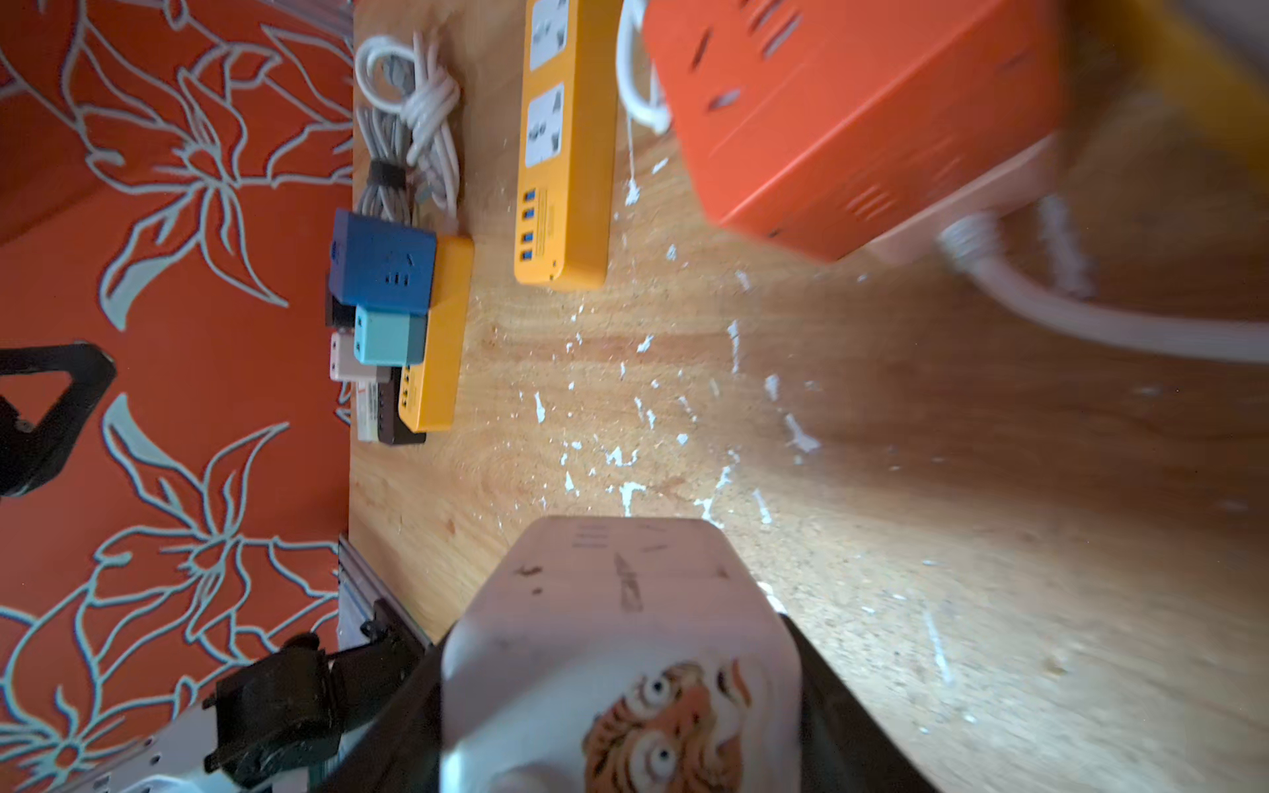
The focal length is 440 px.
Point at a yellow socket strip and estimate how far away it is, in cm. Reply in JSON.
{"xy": [570, 28], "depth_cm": 22.7}
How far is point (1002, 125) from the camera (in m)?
0.089
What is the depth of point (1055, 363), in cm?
12.1
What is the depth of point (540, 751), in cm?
6.4
